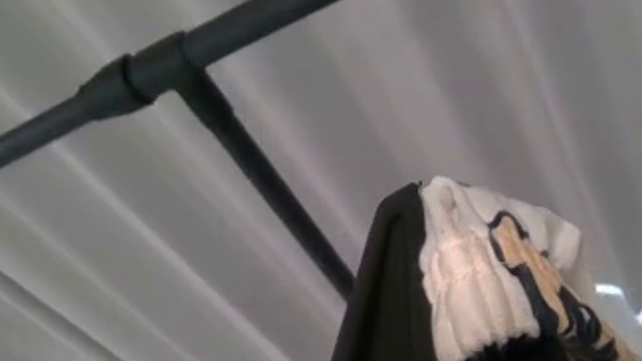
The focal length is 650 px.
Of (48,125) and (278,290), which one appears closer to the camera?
(48,125)

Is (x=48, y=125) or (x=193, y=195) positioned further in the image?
(x=193, y=195)

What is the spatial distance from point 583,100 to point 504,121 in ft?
0.456

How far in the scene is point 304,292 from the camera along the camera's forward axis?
4.743 feet

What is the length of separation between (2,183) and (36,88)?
22.2 centimetres

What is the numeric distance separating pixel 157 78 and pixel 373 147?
798 mm

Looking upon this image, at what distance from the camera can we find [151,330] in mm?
1468

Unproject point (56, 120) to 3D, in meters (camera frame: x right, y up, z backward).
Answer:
(-0.161, 0.036, -0.411)

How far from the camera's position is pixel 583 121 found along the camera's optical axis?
1.112m

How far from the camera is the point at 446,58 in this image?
1.045 metres

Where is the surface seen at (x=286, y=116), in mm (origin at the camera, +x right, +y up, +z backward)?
(-55, 107, -1113)

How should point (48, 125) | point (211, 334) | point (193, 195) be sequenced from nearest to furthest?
point (48, 125), point (193, 195), point (211, 334)

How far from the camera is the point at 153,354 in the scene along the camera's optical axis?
5.065ft

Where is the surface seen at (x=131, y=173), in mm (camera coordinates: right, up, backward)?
(-342, 9, -1206)

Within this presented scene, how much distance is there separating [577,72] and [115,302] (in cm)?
104.9

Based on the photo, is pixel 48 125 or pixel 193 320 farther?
pixel 193 320

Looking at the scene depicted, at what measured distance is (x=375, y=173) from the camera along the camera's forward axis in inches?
47.18

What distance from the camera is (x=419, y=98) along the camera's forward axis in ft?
3.598

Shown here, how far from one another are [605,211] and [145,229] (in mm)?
902

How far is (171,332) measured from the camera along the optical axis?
1471mm

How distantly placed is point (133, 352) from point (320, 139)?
29.90 inches

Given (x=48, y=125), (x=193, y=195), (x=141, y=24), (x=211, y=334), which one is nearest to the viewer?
(x=48, y=125)

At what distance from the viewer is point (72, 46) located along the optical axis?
1054mm
